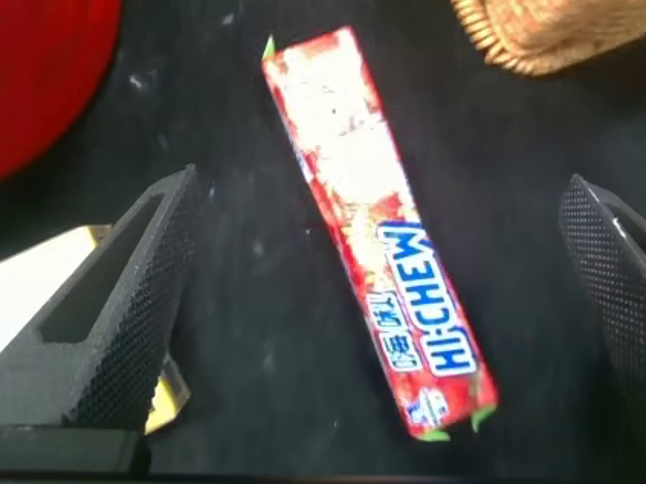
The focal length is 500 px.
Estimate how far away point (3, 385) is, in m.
0.07
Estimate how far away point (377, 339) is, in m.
0.15
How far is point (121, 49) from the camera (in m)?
0.16
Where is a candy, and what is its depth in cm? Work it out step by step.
Position in the image: (370, 232)
Edges: (304, 42), (455, 422)
Span in the image = √((455 − 304)² + (422 − 42)²) = 409 px
Actual span ≈ 12.1 cm
Distance from the camera = focal length × actual span / span in the image = 500 × 12.1 / 409 = 14.8 cm
